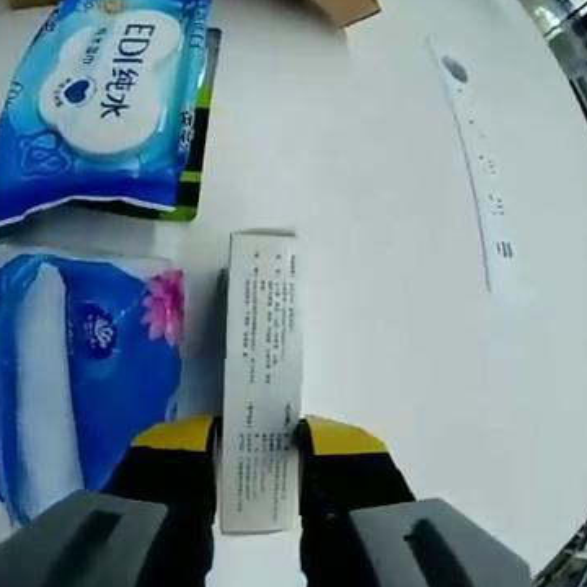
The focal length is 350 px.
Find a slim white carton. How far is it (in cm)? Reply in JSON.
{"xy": [260, 367], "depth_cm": 12.2}
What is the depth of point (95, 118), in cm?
14.9
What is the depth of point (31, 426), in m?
0.089
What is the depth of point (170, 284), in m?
0.138
